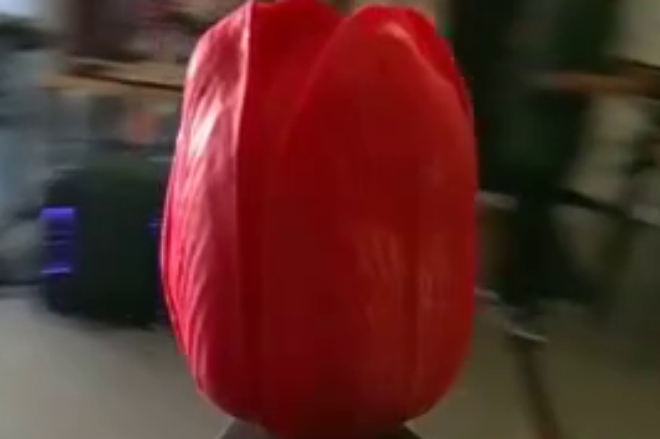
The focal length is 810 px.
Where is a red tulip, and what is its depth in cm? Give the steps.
Pixel: (316, 249)
Opposite edges: (165, 217), (472, 224)
Span in pixels = sqrt((472 - 165)**2 + (224 - 217)**2) = 307 px
Physical span ~ 3.3 cm
Distance from the camera = focal length * physical span / span in pixels = 810 * 3.3 / 307 = 8.7 cm
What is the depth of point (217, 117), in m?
0.082
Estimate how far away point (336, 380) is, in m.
0.081
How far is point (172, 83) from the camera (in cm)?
295.5
